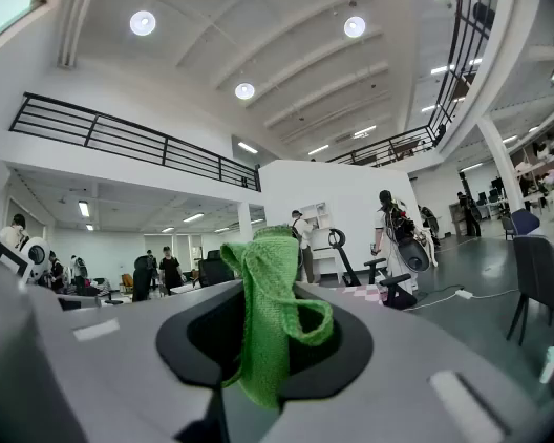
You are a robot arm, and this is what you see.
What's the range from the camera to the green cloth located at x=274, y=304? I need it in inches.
3 inches

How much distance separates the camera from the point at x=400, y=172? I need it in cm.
298 centimetres

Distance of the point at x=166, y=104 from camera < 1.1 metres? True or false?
false

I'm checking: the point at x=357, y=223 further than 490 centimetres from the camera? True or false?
false

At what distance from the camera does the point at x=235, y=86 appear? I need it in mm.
4014 millimetres

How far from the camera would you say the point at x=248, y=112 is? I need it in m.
5.22 metres

